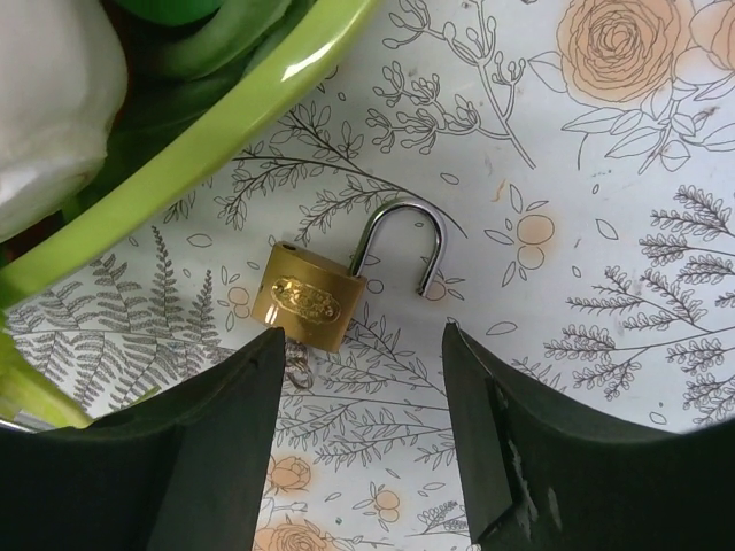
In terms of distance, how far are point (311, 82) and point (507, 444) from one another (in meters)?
0.076

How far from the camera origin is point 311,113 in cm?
16.2

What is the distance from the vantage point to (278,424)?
19.5 cm

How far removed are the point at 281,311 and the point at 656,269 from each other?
13.5 cm

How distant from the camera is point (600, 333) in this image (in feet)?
0.545

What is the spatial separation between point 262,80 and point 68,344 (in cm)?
17.7

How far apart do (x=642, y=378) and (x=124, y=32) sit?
0.647ft

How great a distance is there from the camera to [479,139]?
156mm

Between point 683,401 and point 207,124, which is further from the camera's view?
point 683,401

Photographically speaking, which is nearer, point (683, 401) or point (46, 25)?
point (46, 25)

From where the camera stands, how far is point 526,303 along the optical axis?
0.167m

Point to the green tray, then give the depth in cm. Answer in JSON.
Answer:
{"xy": [230, 138], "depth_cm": 8.7}

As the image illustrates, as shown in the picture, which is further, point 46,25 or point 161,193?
point 161,193

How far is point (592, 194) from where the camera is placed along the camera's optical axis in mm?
155

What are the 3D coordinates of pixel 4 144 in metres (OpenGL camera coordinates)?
(-0.055, 0.021, -0.068)

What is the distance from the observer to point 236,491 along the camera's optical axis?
95 mm

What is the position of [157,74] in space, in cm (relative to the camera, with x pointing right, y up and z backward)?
(-5.2, 5.1, -11.0)

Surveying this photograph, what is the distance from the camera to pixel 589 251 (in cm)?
16.0

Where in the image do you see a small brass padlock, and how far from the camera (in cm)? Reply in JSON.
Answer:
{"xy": [304, 301], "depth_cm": 16.6}
